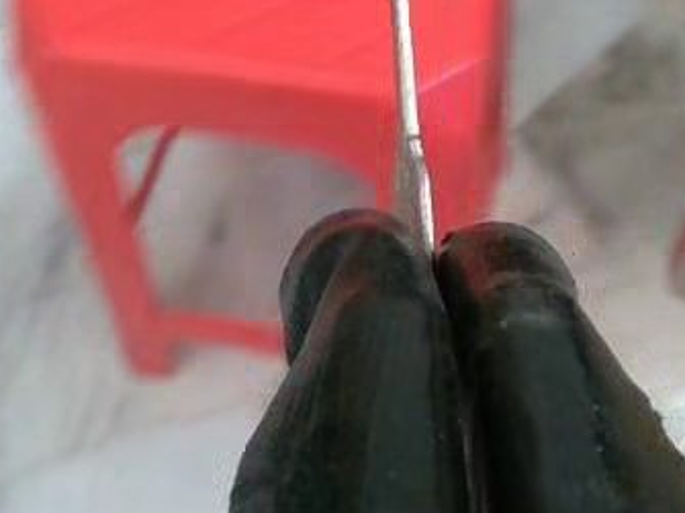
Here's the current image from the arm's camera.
Is the spot at pixel <258, 187> in excess of 2000 millimetres from the lens?
no
How far into the scene is the spot at pixel <575, 86>, counting from the camera? No need to be exact.
Maybe 937 millimetres.
Out of the spot at pixel <41, 342> and the spot at pixel <54, 64>, which is closer in?
The spot at pixel <54, 64> is nearer.
Estimate how far the spot at pixel <144, 507> lies from the spot at pixel <575, 86> in the physical scene. No need to be exact.
It comes to 640 millimetres.
How far off is the spot at pixel <430, 409> from the spot at pixel <41, 342>? No need to be exact.
Just about 825 millimetres.
is the camera less than 2000 millimetres away from the spot at pixel <144, 507>
yes
Does the spot at pixel <430, 409> or the spot at pixel <414, 189> sit farther from the camera?
I think the spot at pixel <414, 189>.
